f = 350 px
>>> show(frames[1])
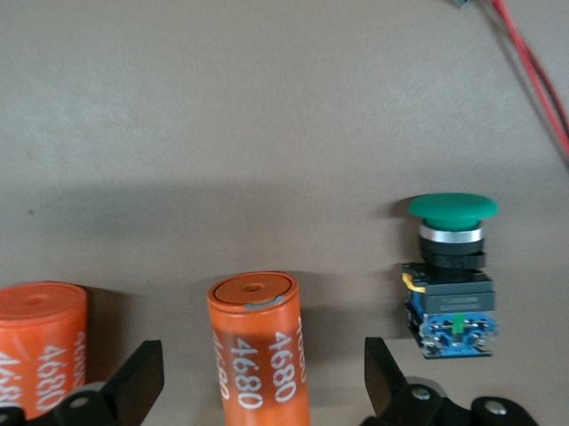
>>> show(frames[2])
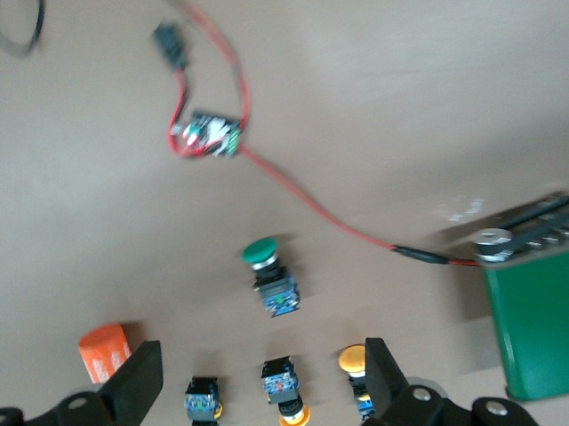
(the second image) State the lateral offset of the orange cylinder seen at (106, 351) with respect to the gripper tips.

7.4 inches to the left, approximately.

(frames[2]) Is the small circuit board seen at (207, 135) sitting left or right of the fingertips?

I'm going with left.

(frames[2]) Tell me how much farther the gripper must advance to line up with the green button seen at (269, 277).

Approximately 7.6 inches.

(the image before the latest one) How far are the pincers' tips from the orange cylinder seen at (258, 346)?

approx 0.4 inches

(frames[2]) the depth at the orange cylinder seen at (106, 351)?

14.8 inches, roughly.

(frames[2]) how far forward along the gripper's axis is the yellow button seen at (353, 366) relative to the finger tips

7.9 inches along the approach axis.

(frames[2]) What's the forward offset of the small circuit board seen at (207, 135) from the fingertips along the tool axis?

Close to 6.9 inches.

